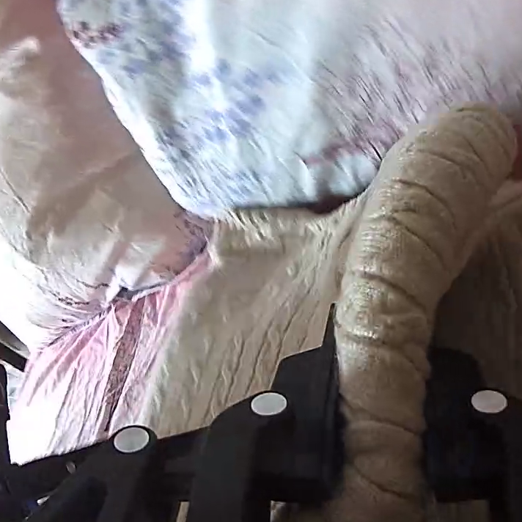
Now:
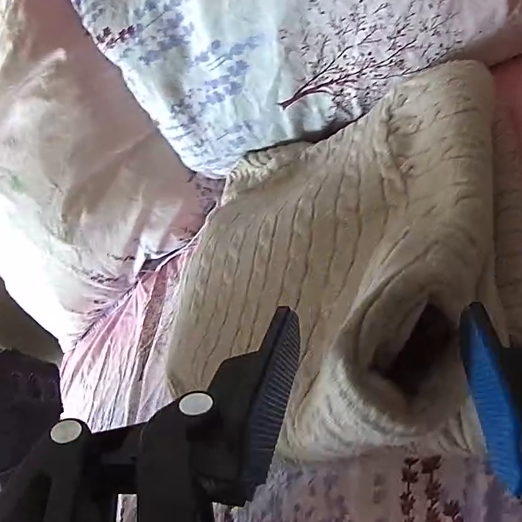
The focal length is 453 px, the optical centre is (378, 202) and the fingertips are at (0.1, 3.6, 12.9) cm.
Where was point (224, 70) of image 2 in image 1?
[231, 103]
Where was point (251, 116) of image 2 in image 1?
[261, 165]
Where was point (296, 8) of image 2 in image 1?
[345, 36]
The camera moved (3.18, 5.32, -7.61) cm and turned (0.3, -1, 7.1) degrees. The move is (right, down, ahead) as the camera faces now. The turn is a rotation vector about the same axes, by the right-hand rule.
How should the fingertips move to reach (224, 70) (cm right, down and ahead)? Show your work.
Match in image 1: (231, 103)
Lens distortion: too large to triangulate
Estimated depth: about 29.9 cm
Right of the camera: about -11.0 cm
Down from the camera: about -9.3 cm
Offset = (right, down, depth) - fingertips = (-11.0, -9.3, 29.9) - (0.1, 3.6, 12.9) = (-11.1, -12.9, 17.0) cm
Between the fingers? no
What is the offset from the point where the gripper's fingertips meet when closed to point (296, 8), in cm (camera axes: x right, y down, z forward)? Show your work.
Match in image 1: (345, 36)
Lens distortion: too large to triangulate
Estimated depth: about 25.8 cm
Right of the camera: about -5.1 cm
Down from the camera: about -12.0 cm
Offset = (right, down, depth) - fingertips = (-5.1, -12.0, 25.8) - (0.1, 3.6, 12.9) = (-5.2, -15.6, 12.9) cm
Between the fingers? no
